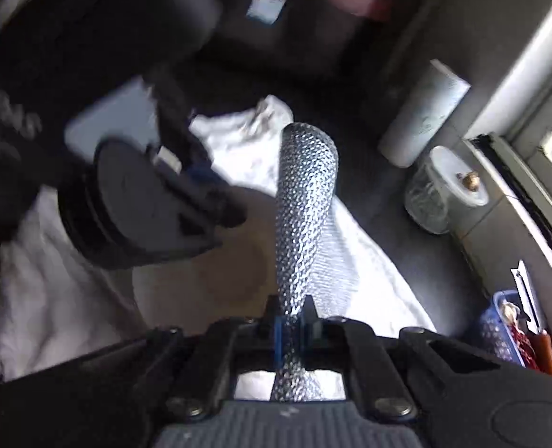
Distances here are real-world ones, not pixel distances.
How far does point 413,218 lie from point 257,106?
0.267m

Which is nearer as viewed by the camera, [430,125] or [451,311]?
[451,311]

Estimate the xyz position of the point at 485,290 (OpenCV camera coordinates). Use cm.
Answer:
(28.4, 9.2, 41.5)

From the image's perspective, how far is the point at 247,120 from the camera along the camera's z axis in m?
0.434

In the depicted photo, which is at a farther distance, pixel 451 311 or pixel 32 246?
pixel 451 311

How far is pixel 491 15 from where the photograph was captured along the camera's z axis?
0.418 metres

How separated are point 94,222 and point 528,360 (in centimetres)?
40.2

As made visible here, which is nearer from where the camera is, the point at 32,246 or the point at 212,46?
the point at 32,246

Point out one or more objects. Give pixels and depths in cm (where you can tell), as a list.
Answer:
- brown bowl (214, 277)
- scrubber (306, 188): 13.2 cm

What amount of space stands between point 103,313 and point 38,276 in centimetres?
5.7

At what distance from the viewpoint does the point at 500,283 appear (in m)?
0.399

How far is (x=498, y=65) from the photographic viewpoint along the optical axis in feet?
1.379

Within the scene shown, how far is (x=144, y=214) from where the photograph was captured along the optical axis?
115 millimetres

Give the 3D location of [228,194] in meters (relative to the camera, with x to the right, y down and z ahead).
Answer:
(-0.027, -0.016, 0.197)

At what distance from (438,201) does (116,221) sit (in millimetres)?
411

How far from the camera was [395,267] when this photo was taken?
1.185 feet

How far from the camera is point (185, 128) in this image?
6.85 inches

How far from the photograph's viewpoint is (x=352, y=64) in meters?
0.581
